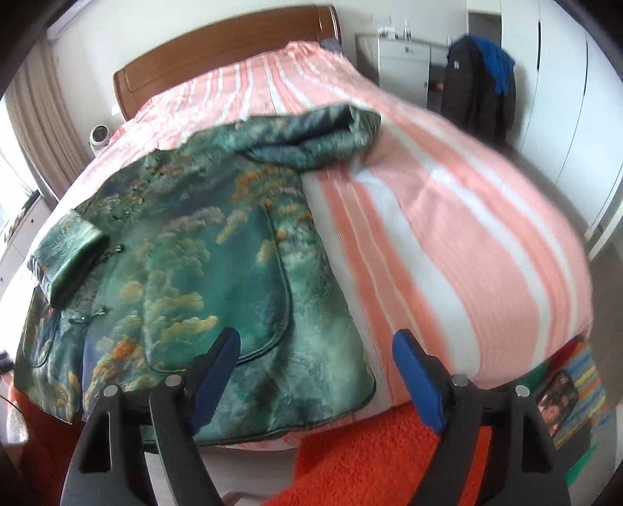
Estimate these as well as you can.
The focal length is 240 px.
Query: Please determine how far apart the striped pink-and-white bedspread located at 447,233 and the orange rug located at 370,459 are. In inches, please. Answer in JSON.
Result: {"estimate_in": 9.5}
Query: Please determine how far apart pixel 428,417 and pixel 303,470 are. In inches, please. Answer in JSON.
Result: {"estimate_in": 5.2}
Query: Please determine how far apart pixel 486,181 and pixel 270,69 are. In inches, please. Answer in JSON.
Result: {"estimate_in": 60.1}
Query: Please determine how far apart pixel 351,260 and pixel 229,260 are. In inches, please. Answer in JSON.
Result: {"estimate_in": 4.6}
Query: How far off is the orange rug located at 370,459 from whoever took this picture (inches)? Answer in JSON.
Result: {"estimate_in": 5.3}
